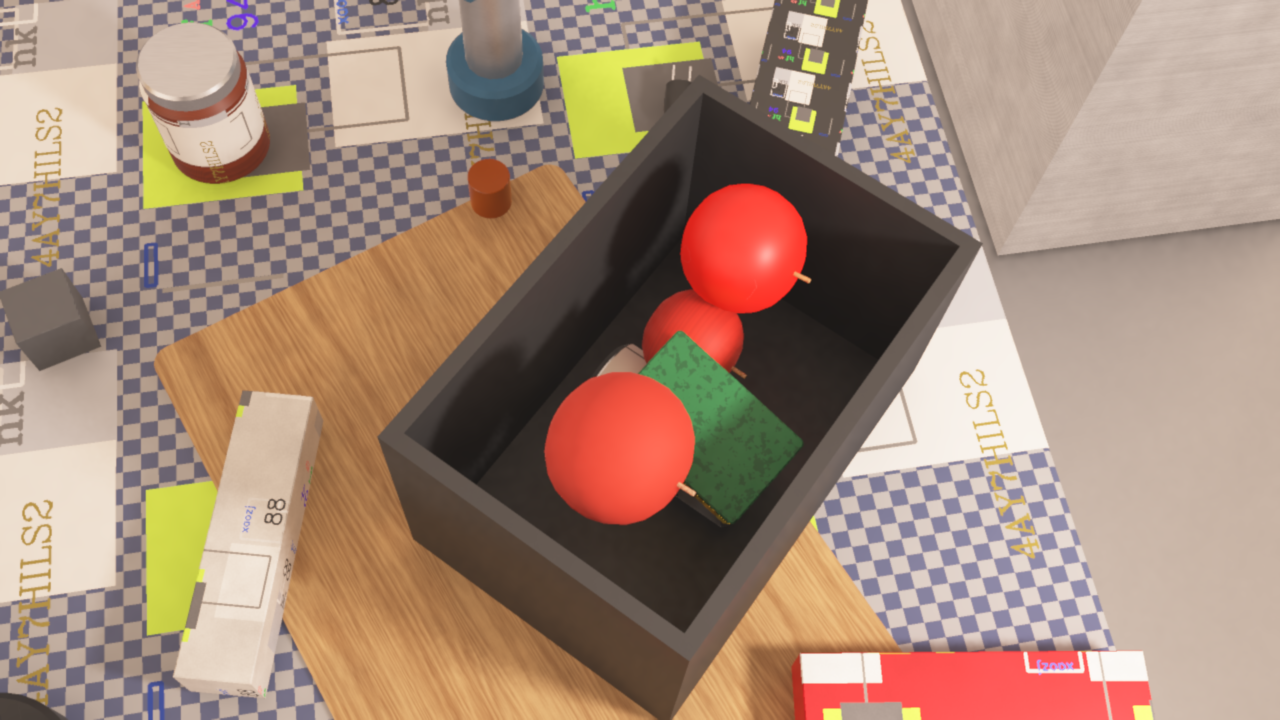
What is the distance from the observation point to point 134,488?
84.8 centimetres

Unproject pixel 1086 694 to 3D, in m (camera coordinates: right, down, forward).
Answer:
(0.266, 0.199, 0.777)

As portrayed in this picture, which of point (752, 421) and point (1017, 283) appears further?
point (1017, 283)

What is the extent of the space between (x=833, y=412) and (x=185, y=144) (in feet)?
1.59

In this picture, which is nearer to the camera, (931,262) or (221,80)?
(931,262)

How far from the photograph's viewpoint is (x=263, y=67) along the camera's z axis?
1.00 metres

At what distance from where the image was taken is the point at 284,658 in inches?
31.65

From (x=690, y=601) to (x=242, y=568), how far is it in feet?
0.90

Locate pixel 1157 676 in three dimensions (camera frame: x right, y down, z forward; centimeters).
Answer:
(64.6, 39.5, 162.8)

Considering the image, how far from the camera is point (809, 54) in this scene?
0.94 m

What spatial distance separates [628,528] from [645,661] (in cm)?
15.5

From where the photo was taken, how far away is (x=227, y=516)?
0.80 metres

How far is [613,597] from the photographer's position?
653 millimetres

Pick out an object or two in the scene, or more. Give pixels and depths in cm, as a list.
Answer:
- cylinder [489, 188]: 91.9 cm
- cube [49, 319]: 85.2 cm

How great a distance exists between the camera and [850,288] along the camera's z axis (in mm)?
860

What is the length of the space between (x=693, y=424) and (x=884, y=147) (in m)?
0.35

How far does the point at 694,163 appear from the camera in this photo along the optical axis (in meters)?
0.86

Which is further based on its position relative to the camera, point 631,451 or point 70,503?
point 70,503
